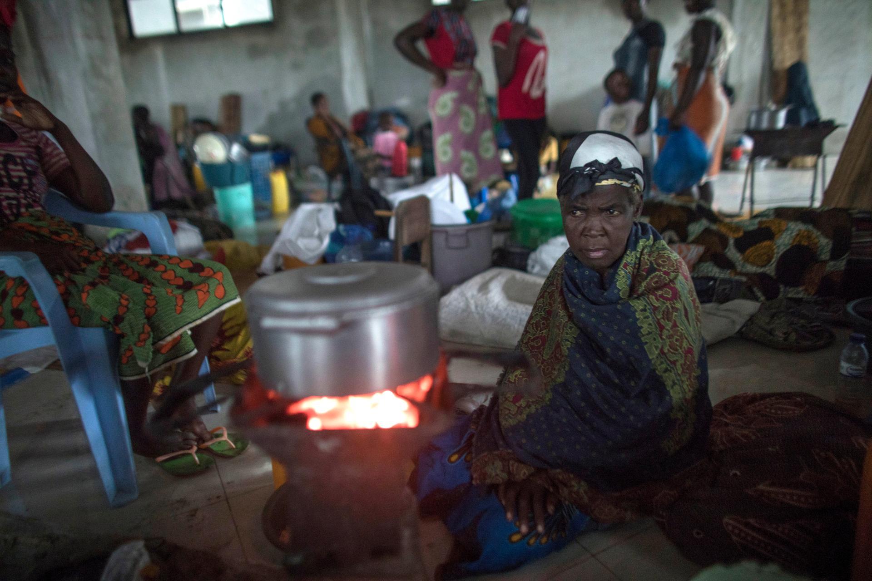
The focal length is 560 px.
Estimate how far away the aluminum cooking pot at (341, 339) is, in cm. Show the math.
Edges: (251, 330), (439, 330)
True span ≈ 28.3 cm
Span in the image = 439 − 251 = 188 px
Depth = focal length × true span ÷ span in the image = 560 × 28.3 ÷ 188 = 84.3 cm
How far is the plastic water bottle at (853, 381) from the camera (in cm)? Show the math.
Edges: (854, 333), (854, 415)
True span ≈ 31.2 cm
Span in the image = 415 − 333 = 82 px
Depth = focal length × true span ÷ span in the image = 560 × 31.2 ÷ 82 = 213.1 cm
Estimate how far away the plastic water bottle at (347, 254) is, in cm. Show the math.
Edges: (335, 257), (363, 254)
True span ≈ 18.5 cm
Span in the image = √((363 − 335)² + (257 − 254)²) = 28 px
Depth = focal length × true span ÷ span in the image = 560 × 18.5 ÷ 28 = 370.0 cm
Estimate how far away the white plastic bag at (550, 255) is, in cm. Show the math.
Edges: (563, 234), (533, 274)
True span ≈ 31.1 cm
Span in the image = √((563 − 533)² + (274 − 234)²) = 50 px
Depth = focal length × true span ÷ span in the image = 560 × 31.1 ÷ 50 = 348.3 cm
